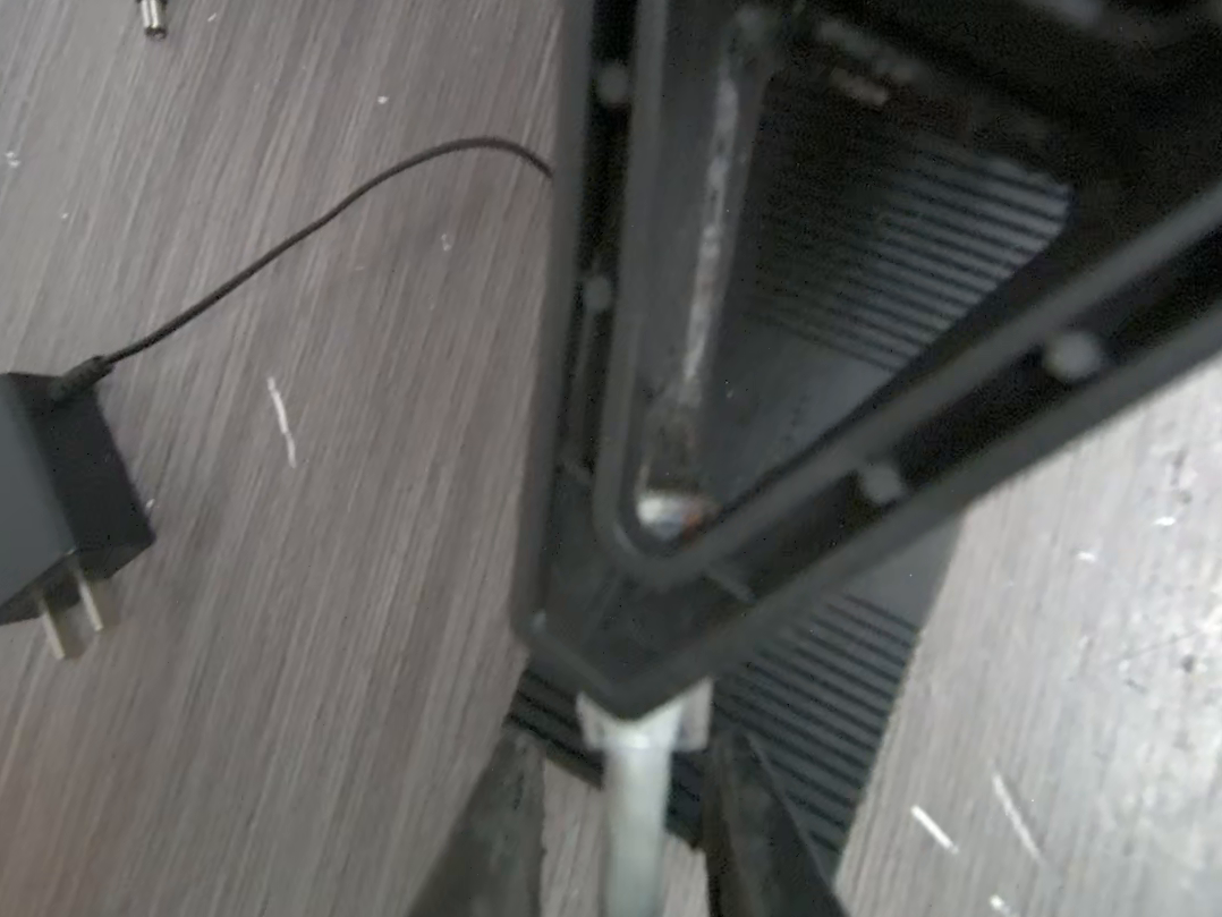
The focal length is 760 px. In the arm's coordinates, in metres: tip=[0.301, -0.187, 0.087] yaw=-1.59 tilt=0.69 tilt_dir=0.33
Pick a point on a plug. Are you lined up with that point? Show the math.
Plug: at (43, 525)
Where the gripper would land if lowered vertically: (611, 787)
Error right in the image ≈ -0.155 m
Error up in the image ≈ 0.026 m
Image right, in the arm's axes = (cos(yaw), sin(yaw)) = (cos(-1.59), sin(-1.59)) = (-0.019, -1.000)
Image up, in the arm's axes = (-sin(yaw), cos(yaw)) = (1.000, -0.019)
Move = error right · image right + error up · image up = -0.155 · (-0.019, -1.000) + 0.026 · (1.000, -0.019) = (0.029, 0.155) m
Target = tip + move = (0.301, -0.187) + (0.029, 0.155) = (0.330, -0.032) m
Distance to move = √(0.029² + 0.155²) = 0.158 m
Lined up (within 0.02 m)? 0.158 ≥ 0.02, so no
